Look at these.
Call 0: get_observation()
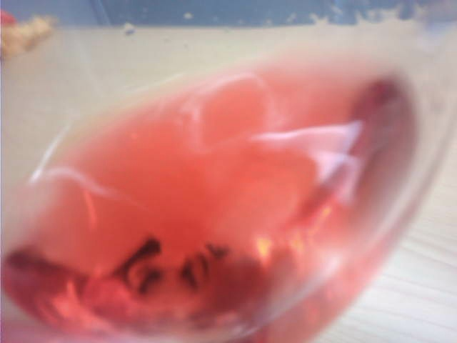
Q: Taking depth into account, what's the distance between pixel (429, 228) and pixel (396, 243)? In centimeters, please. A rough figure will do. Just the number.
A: 3
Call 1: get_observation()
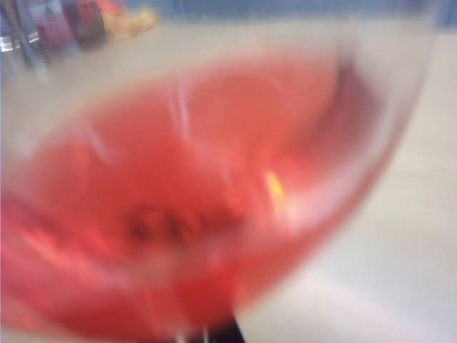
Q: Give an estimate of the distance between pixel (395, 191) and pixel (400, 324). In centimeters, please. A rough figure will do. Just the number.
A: 10
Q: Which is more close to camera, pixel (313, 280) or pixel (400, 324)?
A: pixel (400, 324)
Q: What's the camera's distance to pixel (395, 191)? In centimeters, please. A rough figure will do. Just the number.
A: 22
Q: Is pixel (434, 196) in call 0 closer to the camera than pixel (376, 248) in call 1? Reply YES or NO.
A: NO
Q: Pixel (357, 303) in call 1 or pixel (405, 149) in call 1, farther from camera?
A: pixel (405, 149) in call 1
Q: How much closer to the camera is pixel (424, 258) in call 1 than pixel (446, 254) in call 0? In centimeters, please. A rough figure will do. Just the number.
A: 5
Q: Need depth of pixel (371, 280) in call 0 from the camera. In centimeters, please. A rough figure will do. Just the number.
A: 22
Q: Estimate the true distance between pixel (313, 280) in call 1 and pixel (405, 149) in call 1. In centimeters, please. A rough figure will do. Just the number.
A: 14
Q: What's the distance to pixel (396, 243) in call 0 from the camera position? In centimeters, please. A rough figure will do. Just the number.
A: 24
